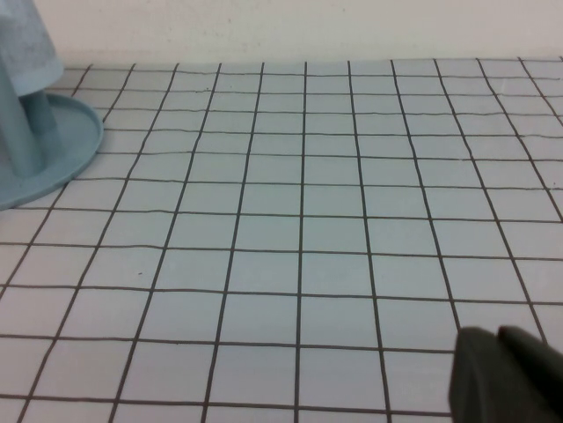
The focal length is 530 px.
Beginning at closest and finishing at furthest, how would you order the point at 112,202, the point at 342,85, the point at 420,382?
the point at 420,382 < the point at 112,202 < the point at 342,85

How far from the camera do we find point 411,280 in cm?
32.7

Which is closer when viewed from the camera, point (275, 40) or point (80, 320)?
point (80, 320)

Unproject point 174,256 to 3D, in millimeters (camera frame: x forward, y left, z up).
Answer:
(340, 64, -25)

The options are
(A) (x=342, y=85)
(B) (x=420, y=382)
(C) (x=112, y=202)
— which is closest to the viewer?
(B) (x=420, y=382)

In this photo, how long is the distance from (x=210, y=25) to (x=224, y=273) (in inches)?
11.54

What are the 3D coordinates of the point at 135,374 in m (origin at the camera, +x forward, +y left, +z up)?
(0.278, 0.072, -0.081)

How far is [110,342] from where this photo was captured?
292 millimetres

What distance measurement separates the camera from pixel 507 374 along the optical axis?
0.091 metres

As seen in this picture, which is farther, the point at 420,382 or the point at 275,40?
the point at 275,40

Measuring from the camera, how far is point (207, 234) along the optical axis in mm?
356

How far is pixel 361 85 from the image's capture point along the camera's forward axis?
1.668ft

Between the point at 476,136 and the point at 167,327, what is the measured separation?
11.80 inches

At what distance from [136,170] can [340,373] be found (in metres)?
0.223

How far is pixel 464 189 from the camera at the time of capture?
0.394m

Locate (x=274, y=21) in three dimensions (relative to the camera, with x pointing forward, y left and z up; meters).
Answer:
(0.519, -0.001, 0.191)

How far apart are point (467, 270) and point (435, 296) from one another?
0.032m

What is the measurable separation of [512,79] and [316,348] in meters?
0.368

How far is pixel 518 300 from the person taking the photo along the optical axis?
1.039ft

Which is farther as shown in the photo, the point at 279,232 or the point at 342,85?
the point at 342,85

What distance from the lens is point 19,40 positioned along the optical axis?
1.192 ft

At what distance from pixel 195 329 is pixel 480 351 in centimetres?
21.9

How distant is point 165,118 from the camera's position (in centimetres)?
46.2
